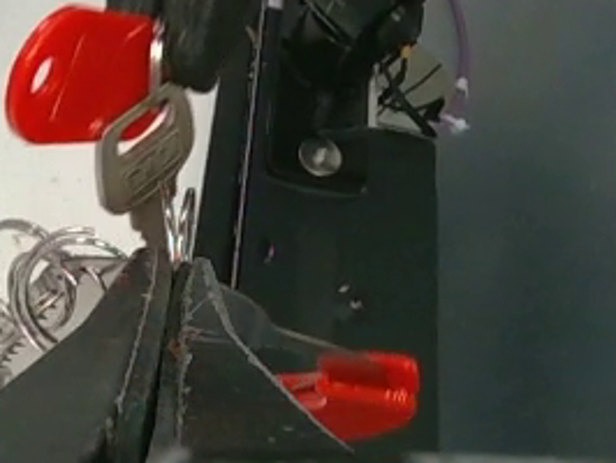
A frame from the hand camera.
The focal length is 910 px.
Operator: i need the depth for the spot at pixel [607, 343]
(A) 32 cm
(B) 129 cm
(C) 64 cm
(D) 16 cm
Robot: (C) 64 cm
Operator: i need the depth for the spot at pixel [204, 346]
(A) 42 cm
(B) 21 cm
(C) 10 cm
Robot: (C) 10 cm
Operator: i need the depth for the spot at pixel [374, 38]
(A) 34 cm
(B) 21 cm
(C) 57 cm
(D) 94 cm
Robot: (C) 57 cm
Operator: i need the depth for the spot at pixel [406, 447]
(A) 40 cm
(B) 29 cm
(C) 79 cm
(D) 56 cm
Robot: (D) 56 cm
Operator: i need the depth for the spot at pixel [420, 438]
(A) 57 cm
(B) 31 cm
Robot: (A) 57 cm
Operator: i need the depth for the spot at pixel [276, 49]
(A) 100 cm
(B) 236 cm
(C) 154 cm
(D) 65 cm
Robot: (D) 65 cm
